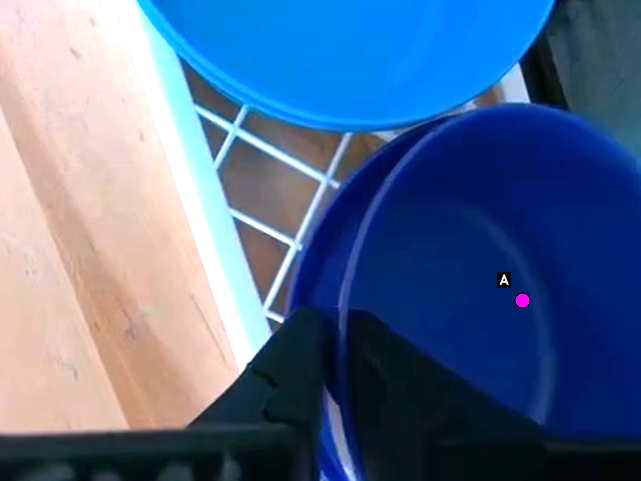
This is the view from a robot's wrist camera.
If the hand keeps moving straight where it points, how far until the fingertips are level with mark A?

About 0.04 m, forward only.

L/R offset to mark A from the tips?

Approximately 0.06 m to the right.

